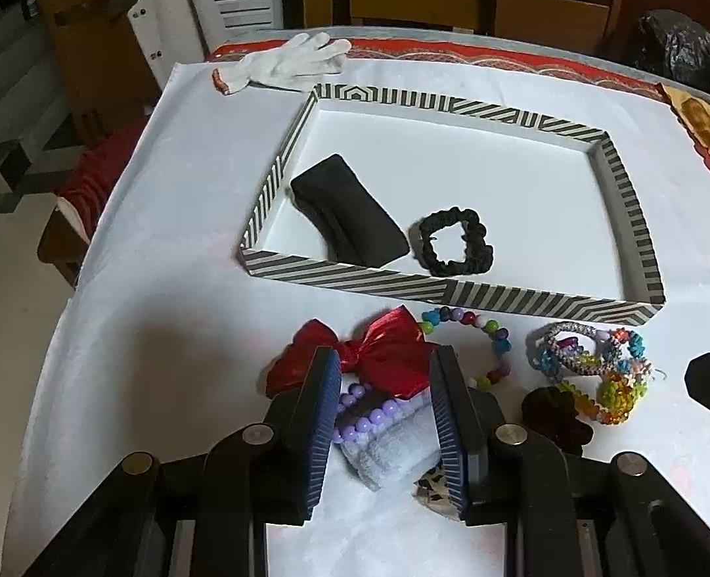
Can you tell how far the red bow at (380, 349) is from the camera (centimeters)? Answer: 24.0 cm
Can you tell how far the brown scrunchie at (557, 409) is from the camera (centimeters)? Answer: 23.0 cm
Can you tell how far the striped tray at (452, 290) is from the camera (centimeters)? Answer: 26.9 cm
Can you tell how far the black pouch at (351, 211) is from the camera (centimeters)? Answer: 29.4 cm
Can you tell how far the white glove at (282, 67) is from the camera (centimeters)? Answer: 45.9 cm
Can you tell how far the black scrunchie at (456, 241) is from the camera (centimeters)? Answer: 31.9 cm
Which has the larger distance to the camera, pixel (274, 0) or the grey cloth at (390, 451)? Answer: Pixel (274, 0)
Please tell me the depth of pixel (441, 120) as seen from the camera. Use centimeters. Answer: 39.7 cm
